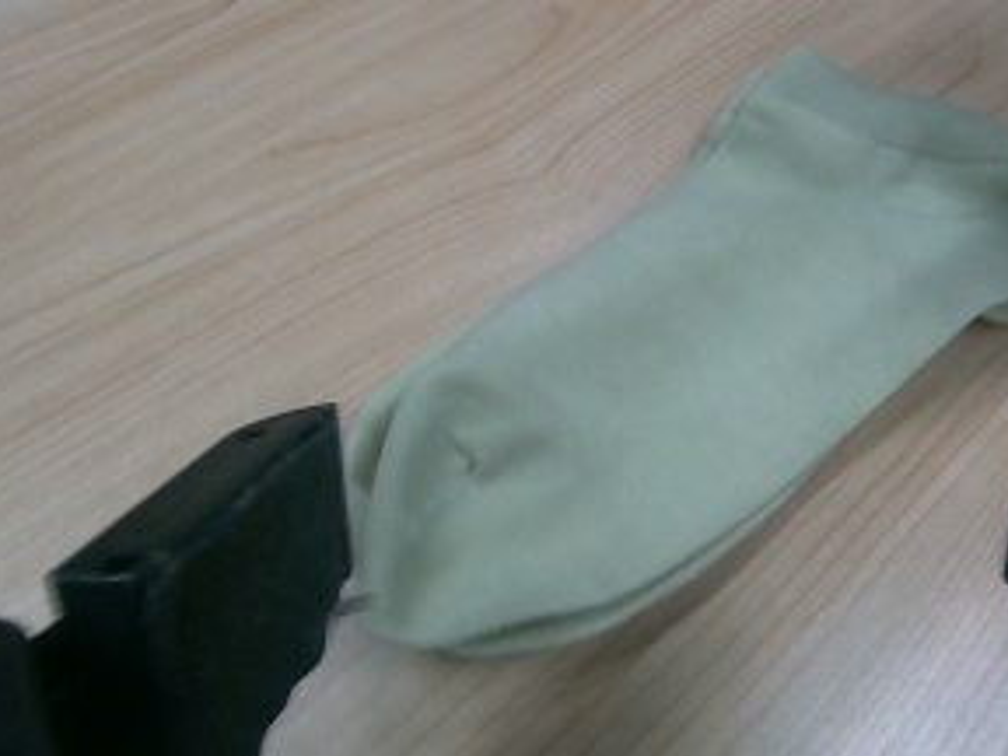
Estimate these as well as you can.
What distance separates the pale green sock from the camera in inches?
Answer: about 6.3 in
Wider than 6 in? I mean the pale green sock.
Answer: no
